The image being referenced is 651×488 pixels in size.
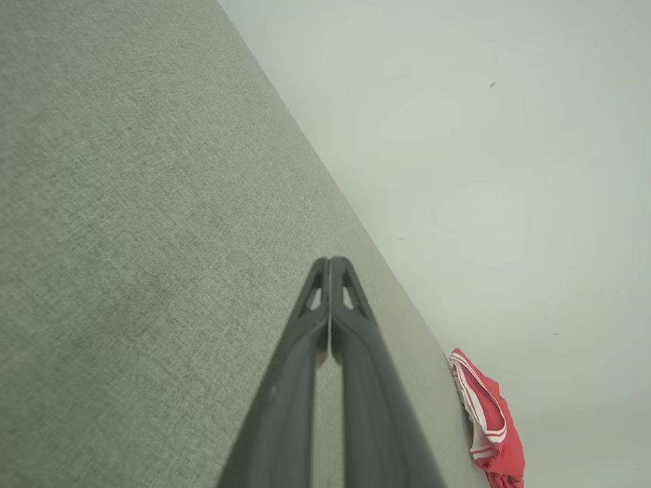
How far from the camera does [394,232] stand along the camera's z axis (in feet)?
2.166

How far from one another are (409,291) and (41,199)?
68.0 centimetres

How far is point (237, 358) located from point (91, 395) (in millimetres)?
74

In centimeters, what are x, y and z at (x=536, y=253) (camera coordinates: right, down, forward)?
(42.3, 1.8, 64.1)

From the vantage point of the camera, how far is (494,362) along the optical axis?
0.790 meters

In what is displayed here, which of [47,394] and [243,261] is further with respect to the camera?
[243,261]

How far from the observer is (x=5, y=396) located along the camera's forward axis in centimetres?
10.4

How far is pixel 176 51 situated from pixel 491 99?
18.52 inches

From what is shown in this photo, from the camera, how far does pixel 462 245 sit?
25.74 inches

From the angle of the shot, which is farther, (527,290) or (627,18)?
(527,290)

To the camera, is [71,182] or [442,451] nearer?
[71,182]

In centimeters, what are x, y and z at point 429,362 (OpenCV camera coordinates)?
(15.3, 17.3, 46.4)

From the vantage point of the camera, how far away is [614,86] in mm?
491

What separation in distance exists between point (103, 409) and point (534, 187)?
673mm

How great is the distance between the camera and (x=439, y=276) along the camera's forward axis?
69.7 centimetres

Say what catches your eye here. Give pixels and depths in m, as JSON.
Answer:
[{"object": "red garment", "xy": [491, 423], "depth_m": 0.480}]

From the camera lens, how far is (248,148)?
295mm

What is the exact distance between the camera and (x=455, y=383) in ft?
1.790
